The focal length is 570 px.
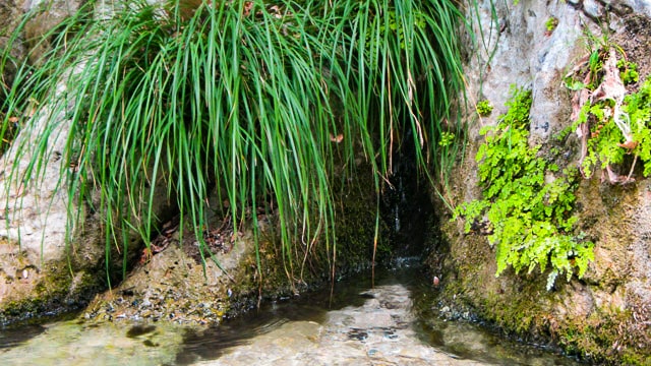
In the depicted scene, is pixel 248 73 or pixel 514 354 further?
pixel 248 73

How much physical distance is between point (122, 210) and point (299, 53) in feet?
3.54

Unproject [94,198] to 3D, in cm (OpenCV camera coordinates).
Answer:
(-116, 8, 287)

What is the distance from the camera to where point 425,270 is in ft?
9.75

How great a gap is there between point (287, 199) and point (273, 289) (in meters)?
0.49

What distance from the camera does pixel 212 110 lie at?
238 cm

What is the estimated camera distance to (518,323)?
2.26 meters

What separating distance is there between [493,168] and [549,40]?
0.63 meters

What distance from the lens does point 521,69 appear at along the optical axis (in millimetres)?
2697

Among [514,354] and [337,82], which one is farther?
[337,82]

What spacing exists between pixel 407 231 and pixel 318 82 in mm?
1104

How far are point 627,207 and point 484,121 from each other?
0.80m

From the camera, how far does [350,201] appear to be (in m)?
3.14

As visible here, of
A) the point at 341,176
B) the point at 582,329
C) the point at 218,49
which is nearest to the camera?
the point at 582,329

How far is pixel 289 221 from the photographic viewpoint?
275 cm

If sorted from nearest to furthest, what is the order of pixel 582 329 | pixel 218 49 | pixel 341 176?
pixel 582 329 → pixel 218 49 → pixel 341 176

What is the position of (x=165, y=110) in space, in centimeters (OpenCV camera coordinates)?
(-74, -34, 266)

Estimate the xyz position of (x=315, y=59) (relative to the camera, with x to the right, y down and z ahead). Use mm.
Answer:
(-46, -594, 2744)

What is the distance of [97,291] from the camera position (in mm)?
2885

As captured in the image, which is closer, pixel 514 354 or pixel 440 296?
pixel 514 354

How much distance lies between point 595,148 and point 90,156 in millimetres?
2100

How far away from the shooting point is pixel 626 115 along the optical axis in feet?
6.48

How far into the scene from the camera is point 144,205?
2.78 metres
